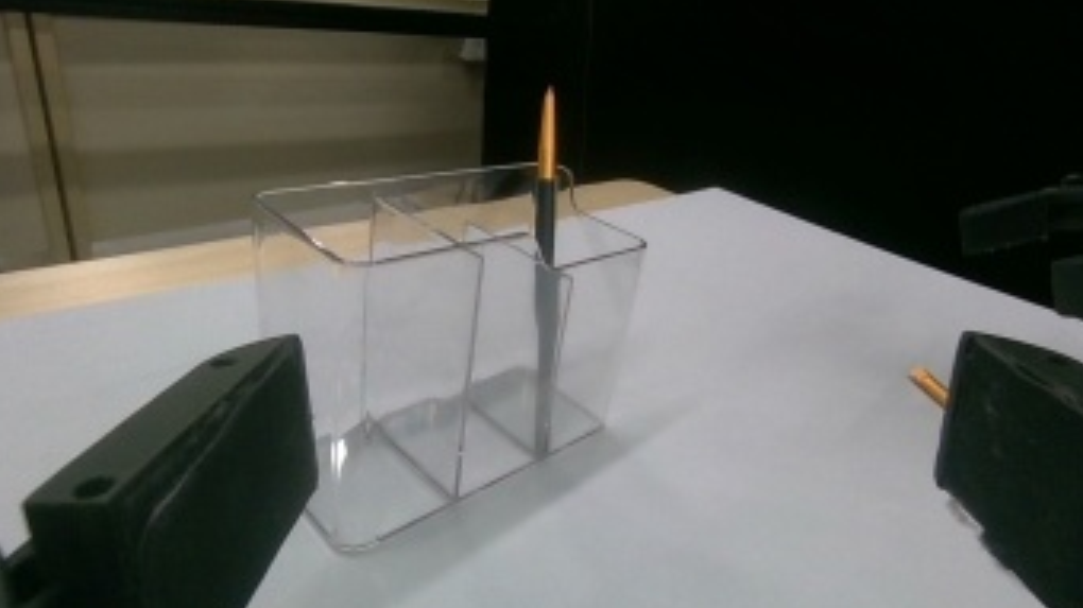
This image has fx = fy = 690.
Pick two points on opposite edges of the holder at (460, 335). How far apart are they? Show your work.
Actual size ≈ 11.4 cm
Edge pixels: (441, 172), (474, 488)
Size in pixels = √((474 − 441)² + (488 − 172)²) = 318 px
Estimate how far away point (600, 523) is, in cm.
24.5
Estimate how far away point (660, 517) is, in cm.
25.2
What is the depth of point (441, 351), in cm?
20.1
